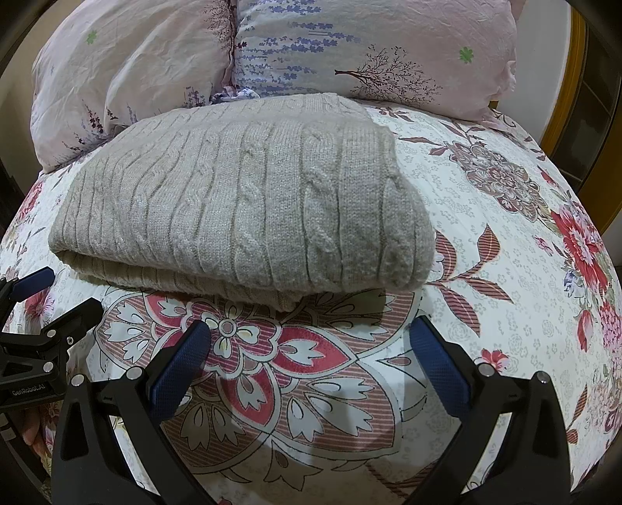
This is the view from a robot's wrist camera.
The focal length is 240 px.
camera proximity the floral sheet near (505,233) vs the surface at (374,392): The surface at (374,392)
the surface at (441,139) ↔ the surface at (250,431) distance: 11.2 in
